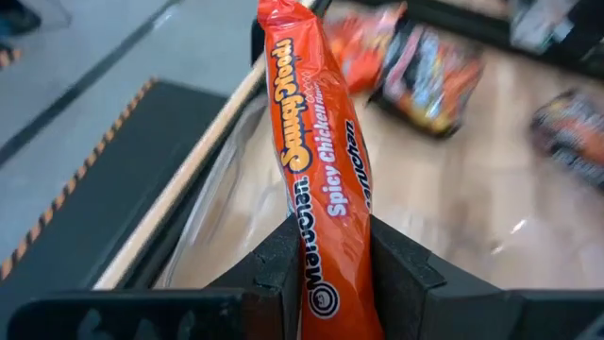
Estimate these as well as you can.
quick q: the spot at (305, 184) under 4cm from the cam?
nope
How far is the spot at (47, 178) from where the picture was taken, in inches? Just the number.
43.5
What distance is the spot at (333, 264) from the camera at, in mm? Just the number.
82
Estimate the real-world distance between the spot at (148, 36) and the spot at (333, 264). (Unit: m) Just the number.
1.830
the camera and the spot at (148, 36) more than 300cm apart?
nope
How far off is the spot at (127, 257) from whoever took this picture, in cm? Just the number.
23.7
